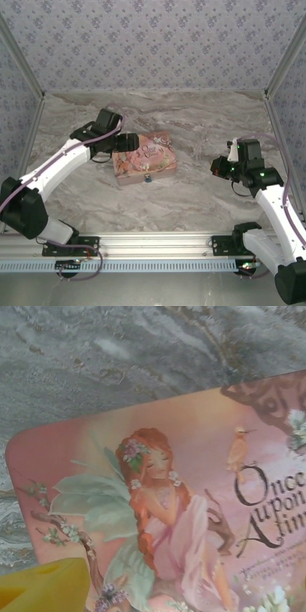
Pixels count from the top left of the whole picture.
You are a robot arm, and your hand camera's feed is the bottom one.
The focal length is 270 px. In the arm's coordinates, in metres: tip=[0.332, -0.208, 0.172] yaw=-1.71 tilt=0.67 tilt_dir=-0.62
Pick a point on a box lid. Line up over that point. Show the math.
Box lid: at (196, 512)
Spot straight below the gripper: (153, 544)
Offset right in the image: about 0.028 m
Offset up in the image: about 0.018 m
Image right, in the arm's axes = (cos(yaw), sin(yaw)) = (cos(-1.71), sin(-1.71)) = (-0.139, -0.990)
Image up, in the arm's axes = (-sin(yaw), cos(yaw)) = (0.990, -0.139)
Move = offset right * image right + offset up * image up = 0.028 * (-0.139, -0.990) + 0.018 * (0.990, -0.139) = (0.014, -0.030) m
Target = tip + move = (0.332, -0.208) + (0.014, -0.030) = (0.346, -0.238) m
Length of the move = sqrt(0.014^2 + (-0.030)^2) = 0.033 m
Lined up already (within 0.02 m)? 0.033 >= 0.02, so no
